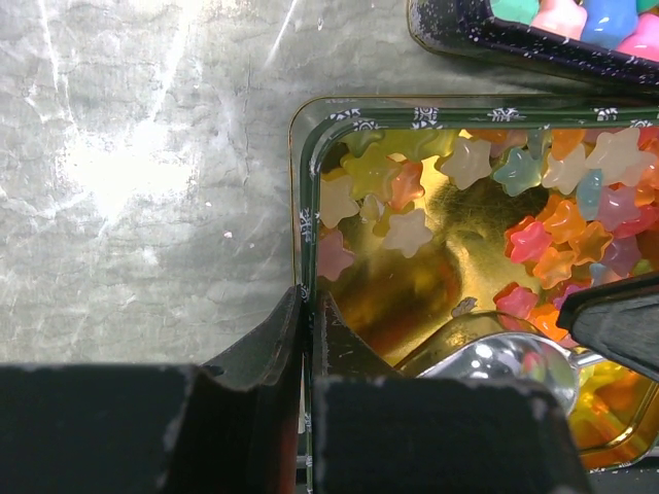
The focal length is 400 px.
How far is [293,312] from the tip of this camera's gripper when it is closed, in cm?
3.4

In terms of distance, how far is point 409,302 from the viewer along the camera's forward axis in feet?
0.630

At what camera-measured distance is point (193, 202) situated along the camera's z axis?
164 millimetres

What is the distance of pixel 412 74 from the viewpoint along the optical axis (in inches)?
6.19

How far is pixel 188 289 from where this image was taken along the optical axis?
0.180 meters

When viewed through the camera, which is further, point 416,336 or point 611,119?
point 416,336

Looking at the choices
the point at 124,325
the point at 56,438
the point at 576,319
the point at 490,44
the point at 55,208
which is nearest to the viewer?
the point at 56,438

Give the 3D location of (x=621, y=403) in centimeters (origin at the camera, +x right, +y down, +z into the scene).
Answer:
(15.5, 8.2, 21.0)

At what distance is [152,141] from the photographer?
0.152 meters

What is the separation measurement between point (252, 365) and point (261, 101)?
0.357 ft

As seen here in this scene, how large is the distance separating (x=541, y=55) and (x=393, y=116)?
0.049 metres

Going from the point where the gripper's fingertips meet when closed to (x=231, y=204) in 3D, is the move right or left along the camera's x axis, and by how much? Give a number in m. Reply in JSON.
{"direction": "left", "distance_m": 0.034}

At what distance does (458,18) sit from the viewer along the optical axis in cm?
10.9

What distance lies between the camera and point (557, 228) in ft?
0.609

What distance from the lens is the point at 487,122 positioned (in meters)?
0.115

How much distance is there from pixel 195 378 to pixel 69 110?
0.488 feet

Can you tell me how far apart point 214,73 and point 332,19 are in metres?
0.047

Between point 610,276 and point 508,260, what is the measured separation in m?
0.056

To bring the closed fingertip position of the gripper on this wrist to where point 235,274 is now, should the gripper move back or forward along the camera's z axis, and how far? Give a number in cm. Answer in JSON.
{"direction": "forward", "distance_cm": 3.1}

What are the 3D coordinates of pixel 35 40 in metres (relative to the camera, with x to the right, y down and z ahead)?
(-0.097, -0.070, 0.133)

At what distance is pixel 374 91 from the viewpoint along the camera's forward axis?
0.517 feet

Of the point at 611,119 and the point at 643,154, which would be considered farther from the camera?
the point at 643,154

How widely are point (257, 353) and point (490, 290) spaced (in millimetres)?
146

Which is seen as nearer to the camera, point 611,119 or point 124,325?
point 611,119

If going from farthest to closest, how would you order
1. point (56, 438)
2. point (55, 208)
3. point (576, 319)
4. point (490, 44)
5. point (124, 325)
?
point (124, 325), point (55, 208), point (576, 319), point (490, 44), point (56, 438)

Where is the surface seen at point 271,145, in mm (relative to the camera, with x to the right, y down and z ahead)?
(-22, -41, 160)

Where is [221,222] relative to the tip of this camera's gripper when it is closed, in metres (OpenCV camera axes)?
(-0.039, -0.029, 0.020)
